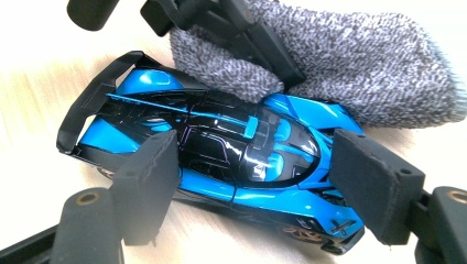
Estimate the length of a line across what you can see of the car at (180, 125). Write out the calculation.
Real size ≈ 12.6 cm
Opposite edges: (83, 92), (327, 176)
Apparent size = √((327 − 83)² + (176 − 92)²) = 258 px
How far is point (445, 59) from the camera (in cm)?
10.6
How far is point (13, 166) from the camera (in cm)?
13.9
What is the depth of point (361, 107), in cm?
11.6
